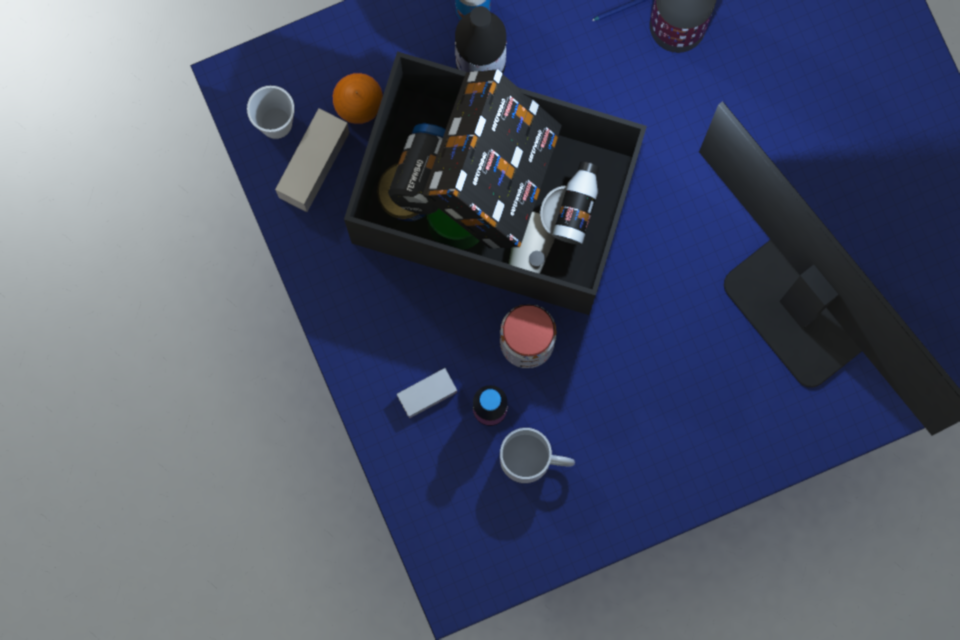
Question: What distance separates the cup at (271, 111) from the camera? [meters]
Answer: 4.1 m

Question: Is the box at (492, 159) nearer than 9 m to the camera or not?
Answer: Yes

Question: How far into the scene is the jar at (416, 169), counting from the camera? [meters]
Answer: 3.8 m

